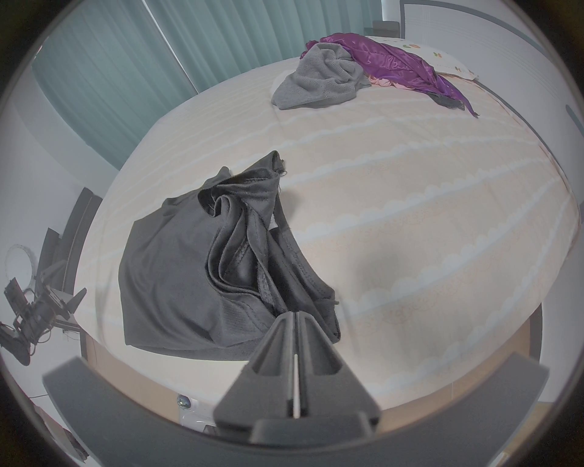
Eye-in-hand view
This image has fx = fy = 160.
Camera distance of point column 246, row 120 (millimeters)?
299 millimeters.
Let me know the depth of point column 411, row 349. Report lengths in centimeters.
9.0 centimeters.
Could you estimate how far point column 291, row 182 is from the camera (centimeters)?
19.0 centimeters.
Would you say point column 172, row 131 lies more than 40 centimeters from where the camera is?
Yes.
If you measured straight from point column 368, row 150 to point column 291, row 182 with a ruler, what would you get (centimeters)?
11.4 centimeters.
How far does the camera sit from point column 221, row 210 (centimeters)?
15.6 centimeters.
